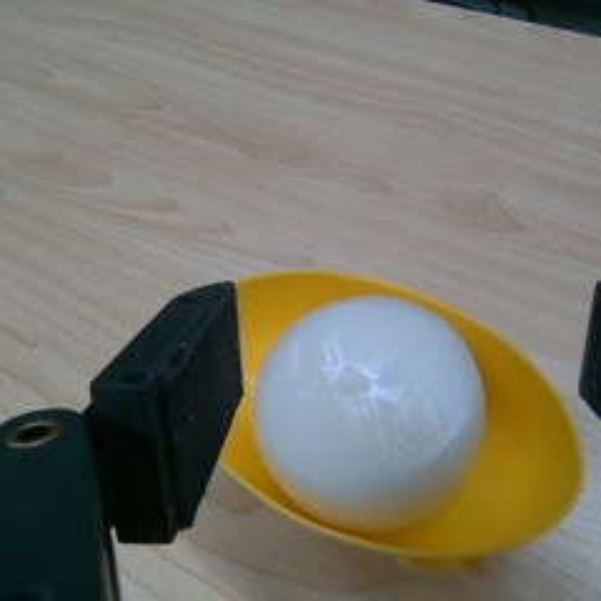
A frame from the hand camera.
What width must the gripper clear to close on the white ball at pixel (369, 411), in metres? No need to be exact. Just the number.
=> 0.06
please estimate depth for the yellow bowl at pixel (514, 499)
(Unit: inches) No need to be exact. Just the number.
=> 6
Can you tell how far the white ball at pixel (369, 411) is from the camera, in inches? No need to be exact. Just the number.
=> 6
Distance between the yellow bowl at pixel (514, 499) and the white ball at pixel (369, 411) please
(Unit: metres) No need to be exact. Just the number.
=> 0.05
